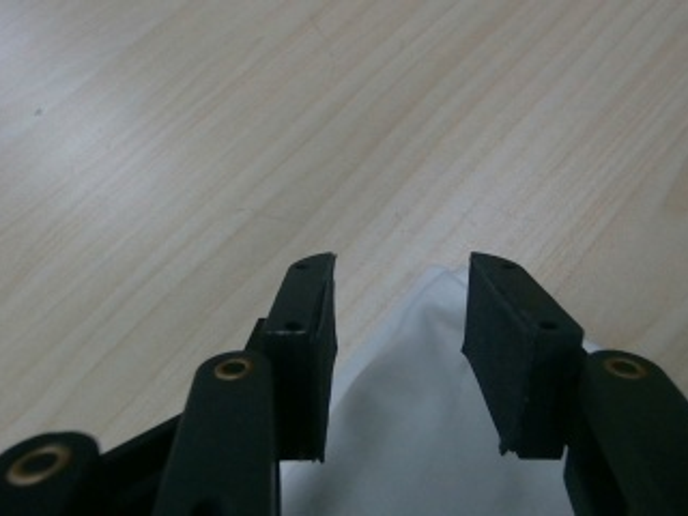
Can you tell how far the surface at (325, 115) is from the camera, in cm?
18.6 centimeters.
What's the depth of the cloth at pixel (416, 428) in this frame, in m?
0.132 meters.
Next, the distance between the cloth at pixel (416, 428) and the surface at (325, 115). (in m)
0.121 meters.
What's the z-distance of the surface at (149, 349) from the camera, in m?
0.161 meters.
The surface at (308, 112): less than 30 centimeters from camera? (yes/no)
Yes.
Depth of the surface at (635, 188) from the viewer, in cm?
14.8 centimeters.
